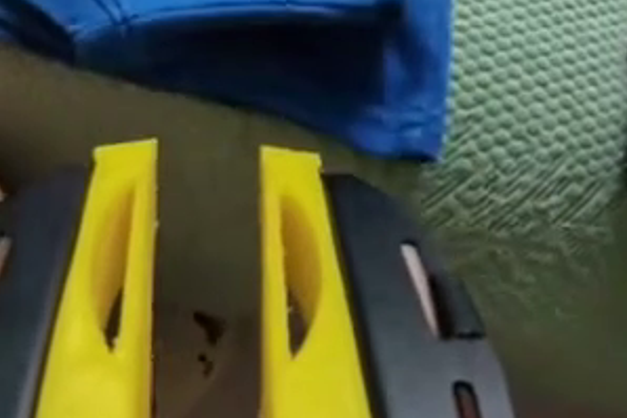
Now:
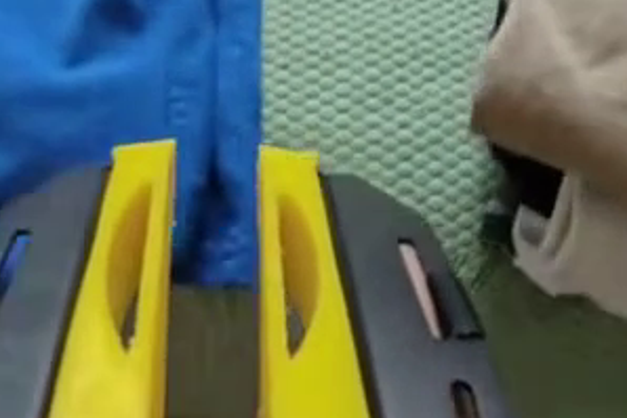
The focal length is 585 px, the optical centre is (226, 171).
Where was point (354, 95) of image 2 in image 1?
[529, 7]
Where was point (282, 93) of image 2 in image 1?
out of view
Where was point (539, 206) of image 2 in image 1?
out of view
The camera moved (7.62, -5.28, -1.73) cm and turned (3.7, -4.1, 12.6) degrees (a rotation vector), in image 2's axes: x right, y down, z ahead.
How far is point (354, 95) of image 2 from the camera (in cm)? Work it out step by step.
Match in image 1: (529, 7)
Lens distortion: too large to triangulate
Depth ≈ 23.8 cm
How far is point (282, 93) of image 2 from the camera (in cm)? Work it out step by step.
Match in image 1: out of view, so can't triangulate
Depth ≈ 24.3 cm
